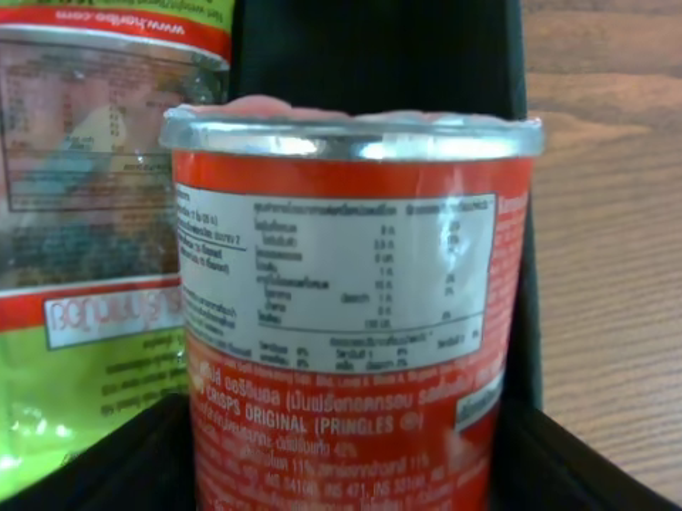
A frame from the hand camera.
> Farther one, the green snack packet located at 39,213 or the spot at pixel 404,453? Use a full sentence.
In terms of distance to the camera, between the green snack packet located at 39,213 and the spot at pixel 404,453 the larger belongs to the green snack packet located at 39,213.
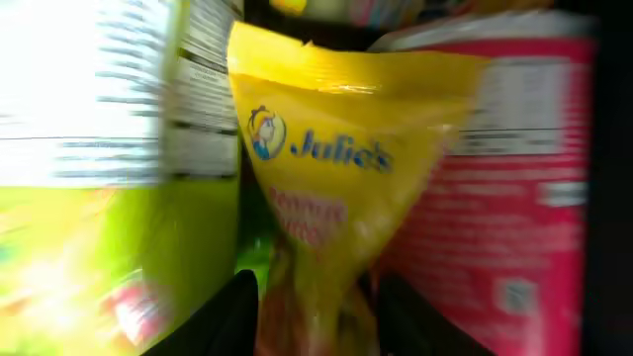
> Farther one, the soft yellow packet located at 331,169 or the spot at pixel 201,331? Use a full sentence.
In terms of distance to the camera, between the soft yellow packet located at 331,169 and the spot at pixel 201,331 the larger belongs to the soft yellow packet located at 331,169.
